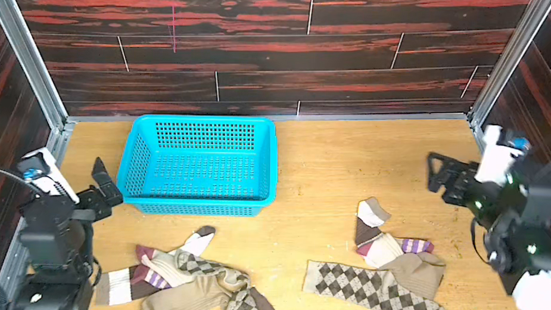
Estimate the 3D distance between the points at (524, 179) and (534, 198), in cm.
2.9
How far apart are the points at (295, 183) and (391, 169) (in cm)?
25.0
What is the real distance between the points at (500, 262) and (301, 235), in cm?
47.8
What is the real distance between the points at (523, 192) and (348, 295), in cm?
43.0
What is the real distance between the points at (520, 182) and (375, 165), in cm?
54.6
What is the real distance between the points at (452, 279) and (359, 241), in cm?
20.4
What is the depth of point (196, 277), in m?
0.887
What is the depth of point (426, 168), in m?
0.768
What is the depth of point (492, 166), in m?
0.682
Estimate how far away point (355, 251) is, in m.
0.960
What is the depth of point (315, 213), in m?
1.038
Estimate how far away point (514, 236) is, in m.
0.588
